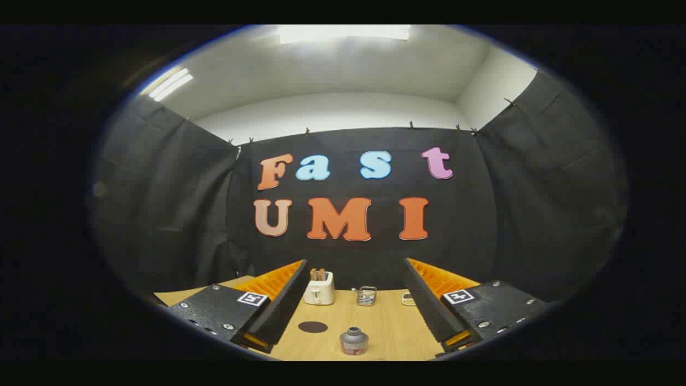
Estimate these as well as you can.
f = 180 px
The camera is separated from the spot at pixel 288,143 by 47.0 inches.
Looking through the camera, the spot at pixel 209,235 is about 34.4 inches away.
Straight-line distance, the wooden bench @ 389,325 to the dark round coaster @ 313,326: 11.2 inches.
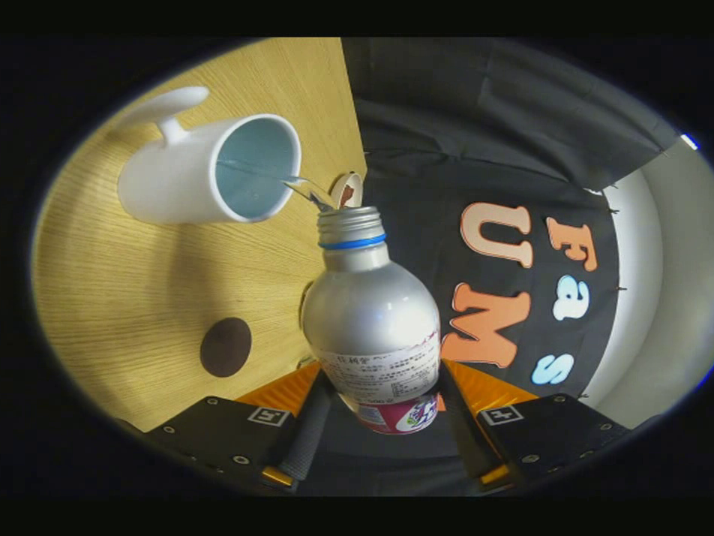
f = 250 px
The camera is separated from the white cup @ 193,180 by 3.1 inches.
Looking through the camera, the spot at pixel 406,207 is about 31.5 inches away.
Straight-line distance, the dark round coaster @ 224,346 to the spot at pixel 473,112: 35.3 inches.
